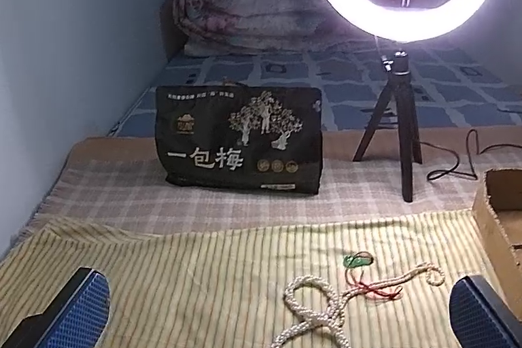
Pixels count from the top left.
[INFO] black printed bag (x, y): <240, 149>
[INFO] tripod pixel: <399, 94>
